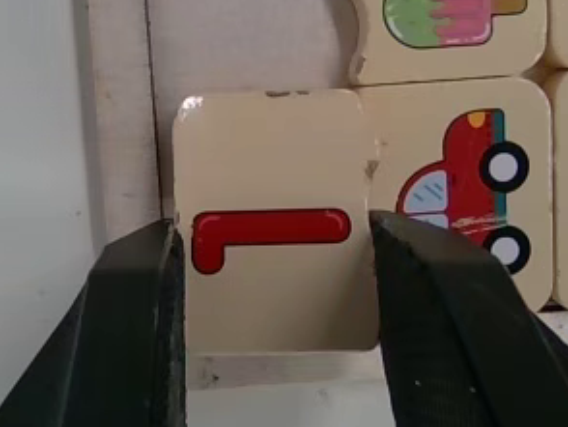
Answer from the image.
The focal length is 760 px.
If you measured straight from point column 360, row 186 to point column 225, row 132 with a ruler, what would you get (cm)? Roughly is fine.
about 2 cm
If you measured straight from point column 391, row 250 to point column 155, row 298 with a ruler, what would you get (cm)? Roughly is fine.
about 3 cm
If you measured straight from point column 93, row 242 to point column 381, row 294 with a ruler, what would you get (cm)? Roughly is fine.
about 4 cm
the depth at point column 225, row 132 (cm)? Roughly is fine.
about 10 cm
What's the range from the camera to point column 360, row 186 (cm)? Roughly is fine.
about 10 cm
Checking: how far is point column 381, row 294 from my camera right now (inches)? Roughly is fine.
about 4 in
